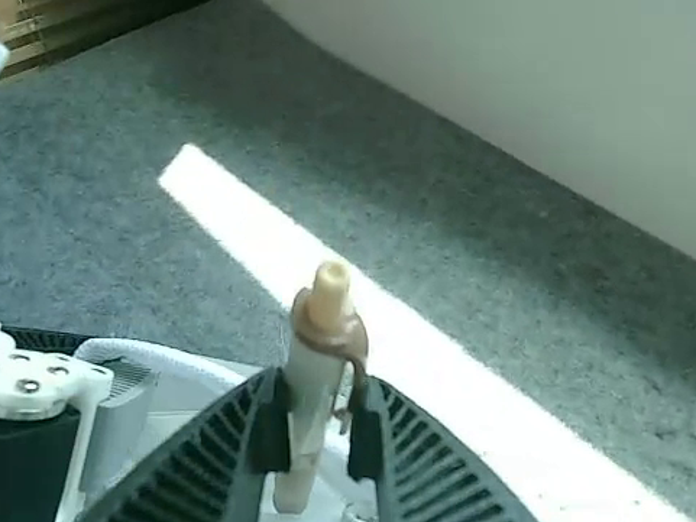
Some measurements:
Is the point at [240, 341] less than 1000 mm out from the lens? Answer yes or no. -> yes
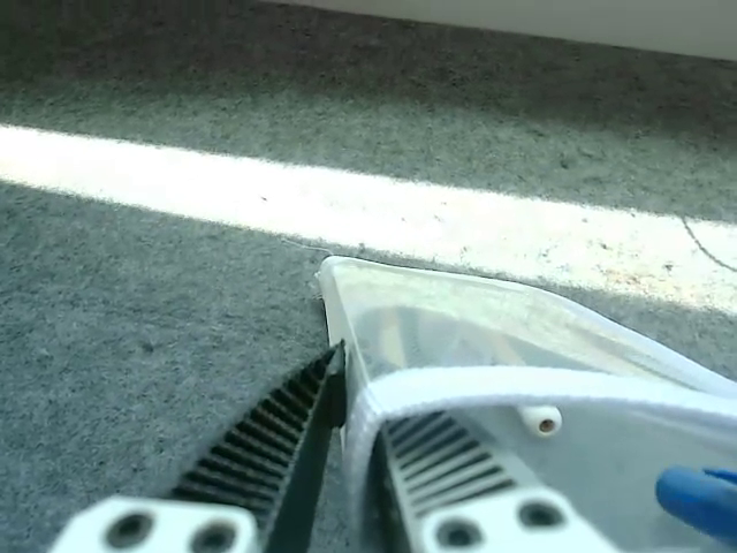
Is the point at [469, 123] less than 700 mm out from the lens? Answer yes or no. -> yes
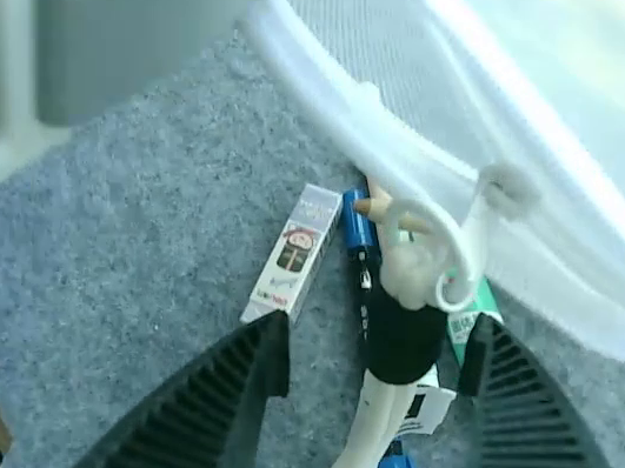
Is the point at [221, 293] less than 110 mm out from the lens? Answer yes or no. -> no
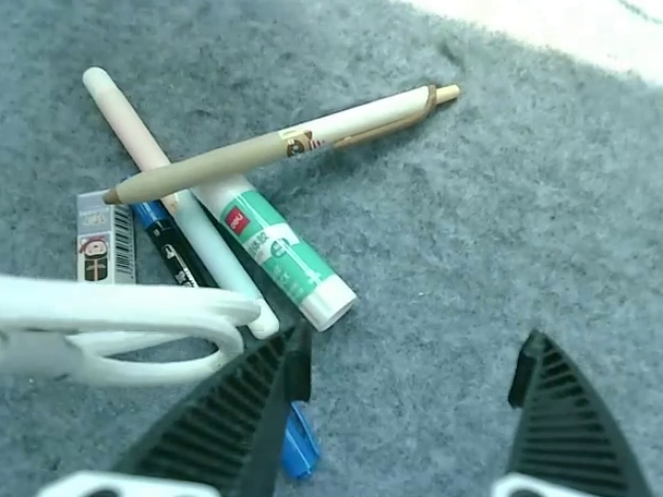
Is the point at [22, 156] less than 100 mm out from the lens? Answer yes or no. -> no
